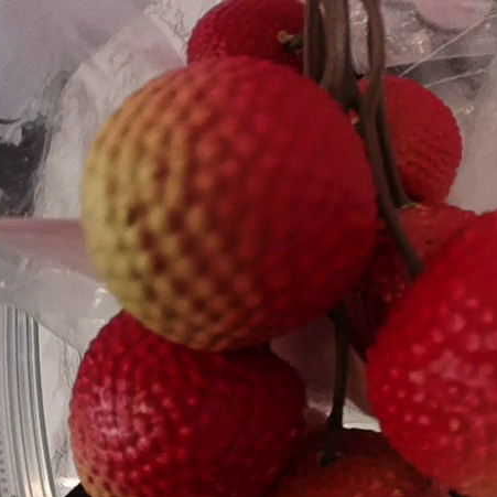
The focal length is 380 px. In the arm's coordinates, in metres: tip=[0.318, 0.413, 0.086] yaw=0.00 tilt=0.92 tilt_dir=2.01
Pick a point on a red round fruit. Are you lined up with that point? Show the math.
Red round fruit: pixel (185, 432)
Where the gripper would land if it went straight down: (267, 453)
Error right in the picture ≈ 0.018 m (measured parallel to the ground, though from here the point appears left of the landing spot)
Error up in the picture ≈ 0.012 m
Picture right, in the arm's axes = (cos(yaw), sin(yaw)) = (cos(0.00), sin(0.00)) = (1.000, 0.000)
Picture up, in the arm's axes = (-sin(yaw), cos(yaw)) = (0.000, 1.000)
Move = error right × picture right + error up × picture up = 0.018 × (1.000, 0.000) + 0.012 × (0.000, 1.000) = (0.018, 0.012) m
Goal = tip + move = (0.318, 0.413) + (0.018, 0.012) = (0.336, 0.425) m
Length of the move = √(0.018² + 0.012²) = 0.022 m
Lined up (within 0.02 m)? 0.022 ≥ 0.02, so no
